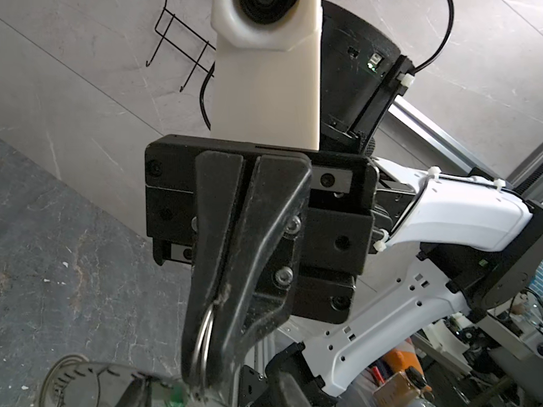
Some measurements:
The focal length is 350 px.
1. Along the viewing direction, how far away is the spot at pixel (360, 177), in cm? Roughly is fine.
16cm
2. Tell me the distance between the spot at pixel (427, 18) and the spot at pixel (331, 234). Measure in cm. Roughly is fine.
62cm
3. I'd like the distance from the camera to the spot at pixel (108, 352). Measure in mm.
444mm
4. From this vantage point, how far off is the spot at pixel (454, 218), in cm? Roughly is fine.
33cm
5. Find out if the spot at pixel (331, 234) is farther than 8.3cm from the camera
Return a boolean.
true
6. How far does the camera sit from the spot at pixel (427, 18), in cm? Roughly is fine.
64cm
